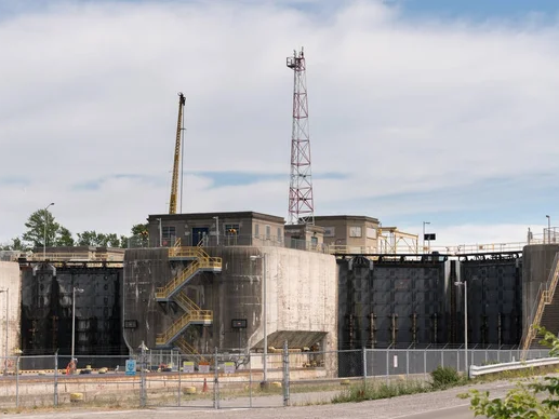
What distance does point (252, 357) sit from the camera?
79693 mm

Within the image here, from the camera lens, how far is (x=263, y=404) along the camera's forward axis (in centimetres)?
4275

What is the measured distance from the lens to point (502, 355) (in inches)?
2531

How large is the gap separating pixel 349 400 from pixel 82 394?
651 inches

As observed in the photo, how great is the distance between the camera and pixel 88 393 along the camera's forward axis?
55.6 metres

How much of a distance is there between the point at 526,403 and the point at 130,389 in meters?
46.6

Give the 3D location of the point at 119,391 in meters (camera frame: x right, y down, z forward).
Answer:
(-8.46, 9.63, 57.77)

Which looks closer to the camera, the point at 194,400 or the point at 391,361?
the point at 194,400

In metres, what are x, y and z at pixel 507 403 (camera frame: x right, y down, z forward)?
(2.80, 2.38, 13.41)

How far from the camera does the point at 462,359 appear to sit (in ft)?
213

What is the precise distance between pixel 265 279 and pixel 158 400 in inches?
1278

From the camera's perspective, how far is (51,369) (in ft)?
247

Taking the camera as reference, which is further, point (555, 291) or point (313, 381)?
point (555, 291)

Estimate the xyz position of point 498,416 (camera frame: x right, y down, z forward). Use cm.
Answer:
(271, 255, 1346)

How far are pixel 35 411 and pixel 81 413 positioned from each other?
2.41 meters

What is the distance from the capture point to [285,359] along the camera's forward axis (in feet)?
130

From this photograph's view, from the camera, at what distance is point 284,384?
132ft

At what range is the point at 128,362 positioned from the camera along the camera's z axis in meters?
53.1

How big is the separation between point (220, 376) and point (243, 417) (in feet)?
93.7

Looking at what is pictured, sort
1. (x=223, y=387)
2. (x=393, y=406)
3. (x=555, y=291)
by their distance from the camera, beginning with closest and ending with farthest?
(x=393, y=406), (x=223, y=387), (x=555, y=291)

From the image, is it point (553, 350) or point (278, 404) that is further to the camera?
point (278, 404)

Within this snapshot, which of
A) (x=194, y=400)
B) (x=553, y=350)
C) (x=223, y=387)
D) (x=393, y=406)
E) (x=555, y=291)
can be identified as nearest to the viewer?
(x=553, y=350)

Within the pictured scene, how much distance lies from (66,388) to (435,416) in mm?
27851
